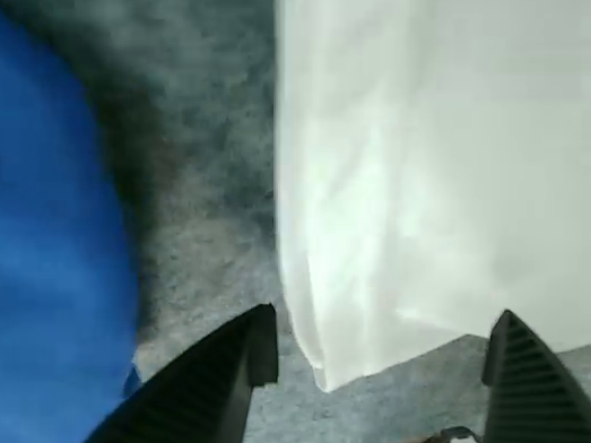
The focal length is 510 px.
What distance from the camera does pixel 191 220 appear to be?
0.121m

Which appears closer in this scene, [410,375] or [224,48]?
[224,48]

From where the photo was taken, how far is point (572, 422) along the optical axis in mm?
85

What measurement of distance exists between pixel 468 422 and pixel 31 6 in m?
0.221

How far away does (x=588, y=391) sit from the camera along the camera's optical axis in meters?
0.222

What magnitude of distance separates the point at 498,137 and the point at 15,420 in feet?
0.395

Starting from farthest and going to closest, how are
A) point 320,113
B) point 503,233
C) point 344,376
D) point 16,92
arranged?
1. point 344,376
2. point 503,233
3. point 320,113
4. point 16,92

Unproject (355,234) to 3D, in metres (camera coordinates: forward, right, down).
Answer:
(0.129, 0.015, 0.003)

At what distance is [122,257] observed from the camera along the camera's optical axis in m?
0.092

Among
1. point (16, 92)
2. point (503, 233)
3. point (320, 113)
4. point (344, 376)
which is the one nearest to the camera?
point (16, 92)

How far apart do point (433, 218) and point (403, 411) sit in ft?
0.364

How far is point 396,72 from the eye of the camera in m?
0.103

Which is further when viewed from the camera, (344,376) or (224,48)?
(344,376)

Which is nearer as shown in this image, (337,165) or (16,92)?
(16,92)

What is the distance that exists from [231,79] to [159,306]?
71 millimetres

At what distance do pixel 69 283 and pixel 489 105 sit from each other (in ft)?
0.300

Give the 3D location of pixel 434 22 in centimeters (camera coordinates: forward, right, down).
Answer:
(9.7, 2.6, -3.7)

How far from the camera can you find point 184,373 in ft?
0.334

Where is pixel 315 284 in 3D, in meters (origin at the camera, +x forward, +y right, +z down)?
(0.140, 0.006, 0.017)

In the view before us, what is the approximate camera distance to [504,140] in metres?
0.118

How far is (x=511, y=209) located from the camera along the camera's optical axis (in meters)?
0.133

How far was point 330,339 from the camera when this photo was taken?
0.155 meters

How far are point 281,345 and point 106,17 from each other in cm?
10.8
